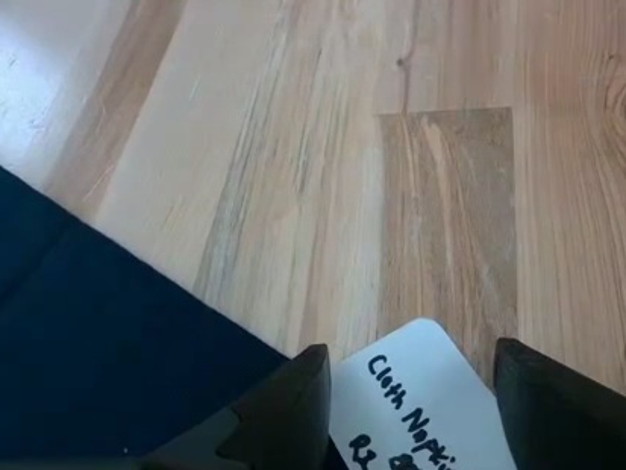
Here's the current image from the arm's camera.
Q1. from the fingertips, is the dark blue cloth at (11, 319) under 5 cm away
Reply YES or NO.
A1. NO.

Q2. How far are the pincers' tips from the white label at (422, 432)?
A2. 1.5 cm.

